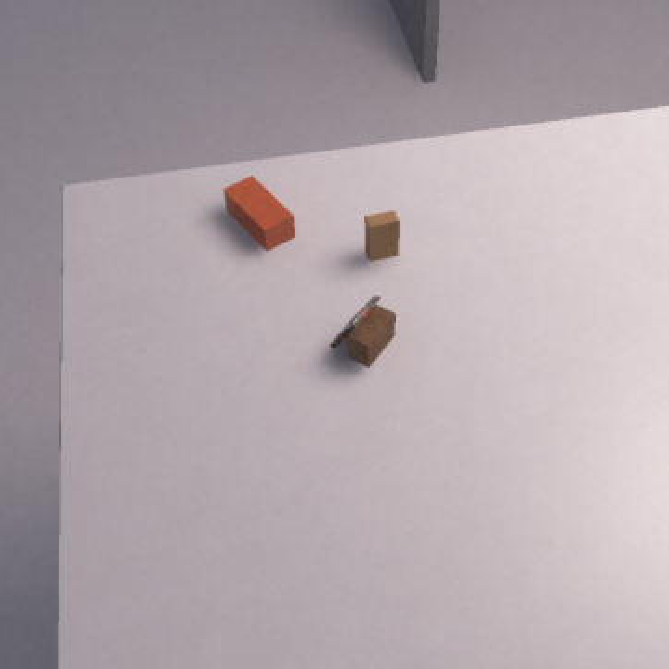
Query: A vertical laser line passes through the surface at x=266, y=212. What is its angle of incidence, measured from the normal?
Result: 1°
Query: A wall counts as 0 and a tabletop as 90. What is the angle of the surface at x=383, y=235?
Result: 1°
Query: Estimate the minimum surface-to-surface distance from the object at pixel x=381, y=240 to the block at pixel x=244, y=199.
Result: 4.1 inches
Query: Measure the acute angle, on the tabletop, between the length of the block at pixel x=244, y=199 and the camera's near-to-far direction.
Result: 33°
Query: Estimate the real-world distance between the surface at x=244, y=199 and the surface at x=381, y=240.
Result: 8.3 inches
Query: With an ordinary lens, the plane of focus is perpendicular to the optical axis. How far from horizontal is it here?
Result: 40°
